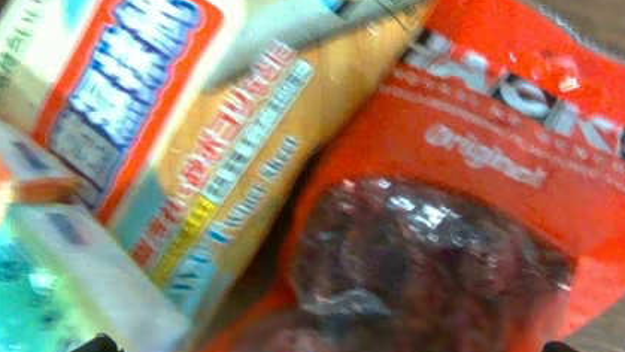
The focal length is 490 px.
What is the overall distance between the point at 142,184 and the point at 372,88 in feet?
0.233

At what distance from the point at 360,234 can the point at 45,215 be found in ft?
0.269

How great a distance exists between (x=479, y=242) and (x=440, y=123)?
0.109 ft

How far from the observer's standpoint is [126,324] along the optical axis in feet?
0.364

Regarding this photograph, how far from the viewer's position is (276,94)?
5.09 inches

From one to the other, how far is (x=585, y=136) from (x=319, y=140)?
70 mm

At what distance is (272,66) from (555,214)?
79 mm

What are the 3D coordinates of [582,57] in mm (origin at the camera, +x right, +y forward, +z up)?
(81, 142, 35)

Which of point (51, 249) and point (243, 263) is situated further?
point (243, 263)

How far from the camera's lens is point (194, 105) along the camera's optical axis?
0.135m

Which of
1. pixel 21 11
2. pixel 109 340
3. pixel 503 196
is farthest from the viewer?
pixel 21 11

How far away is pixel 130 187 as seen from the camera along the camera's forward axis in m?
0.142

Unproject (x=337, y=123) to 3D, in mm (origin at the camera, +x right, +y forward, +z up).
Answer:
(7, 134, 15)

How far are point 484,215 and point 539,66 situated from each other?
0.179 feet

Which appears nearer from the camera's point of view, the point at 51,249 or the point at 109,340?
the point at 109,340

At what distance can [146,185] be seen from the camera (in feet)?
0.457

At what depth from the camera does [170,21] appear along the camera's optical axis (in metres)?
0.139

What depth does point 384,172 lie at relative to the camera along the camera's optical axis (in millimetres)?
125

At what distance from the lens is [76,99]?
0.149 meters

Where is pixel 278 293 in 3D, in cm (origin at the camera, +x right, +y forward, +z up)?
(-1.0, 13.7, -3.3)

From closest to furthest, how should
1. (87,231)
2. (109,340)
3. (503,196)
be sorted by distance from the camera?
(109,340) < (503,196) < (87,231)

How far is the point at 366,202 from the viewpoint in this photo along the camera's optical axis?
0.412 feet

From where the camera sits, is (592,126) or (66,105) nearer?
(592,126)
